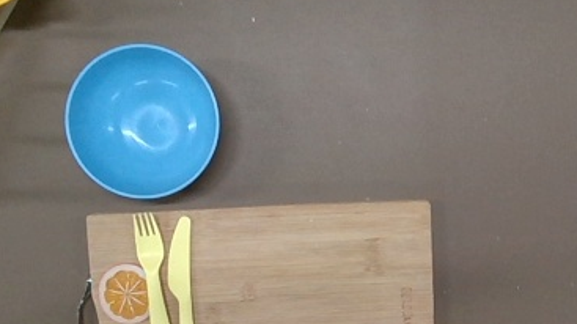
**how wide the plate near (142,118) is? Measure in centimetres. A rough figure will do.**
13 centimetres

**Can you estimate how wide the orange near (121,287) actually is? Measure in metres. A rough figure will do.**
0.05 metres

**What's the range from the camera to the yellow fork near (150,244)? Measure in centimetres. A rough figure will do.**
58 centimetres

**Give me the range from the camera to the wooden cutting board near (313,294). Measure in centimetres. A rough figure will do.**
59 centimetres

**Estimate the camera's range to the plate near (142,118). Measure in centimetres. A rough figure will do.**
57 centimetres

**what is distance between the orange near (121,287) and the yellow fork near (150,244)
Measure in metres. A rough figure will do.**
0.05 metres

